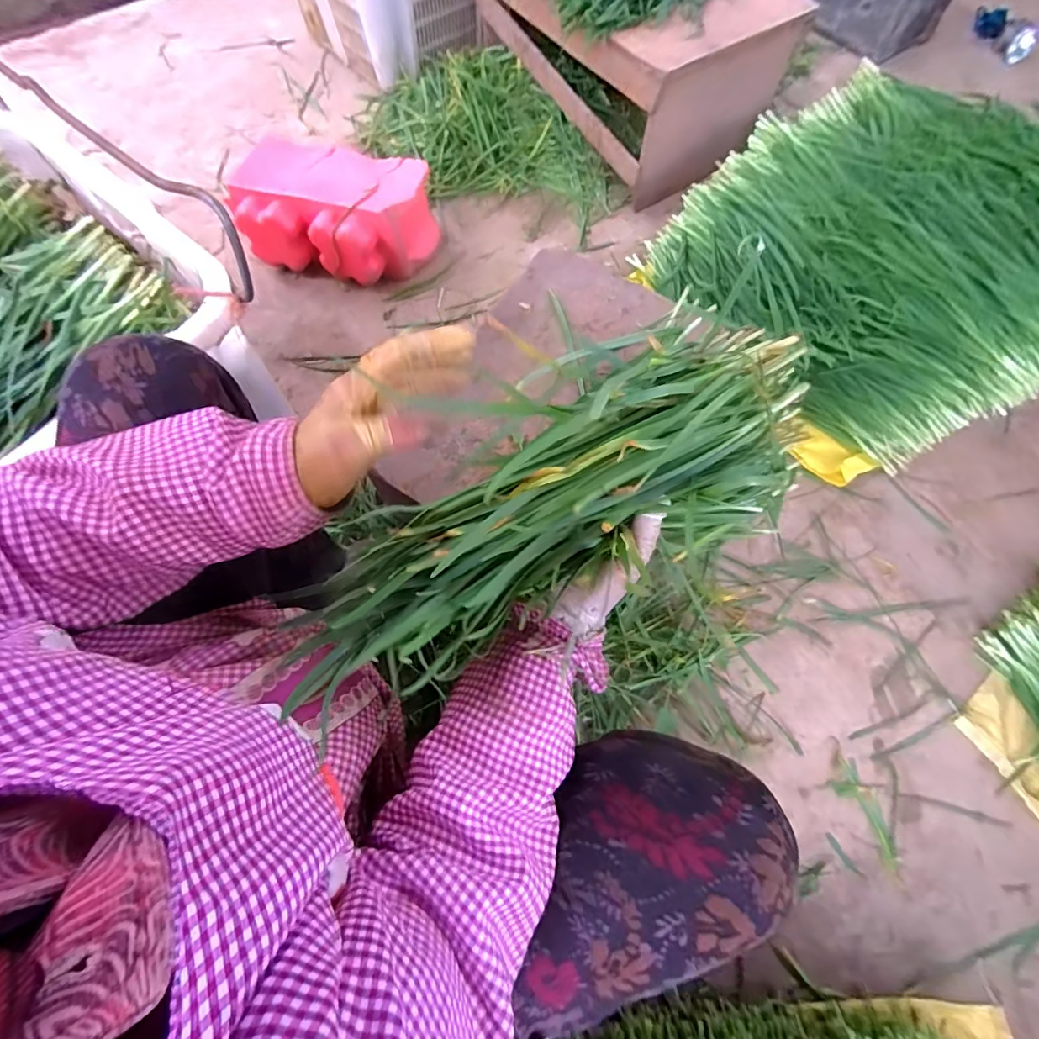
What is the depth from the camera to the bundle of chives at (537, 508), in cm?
34.3
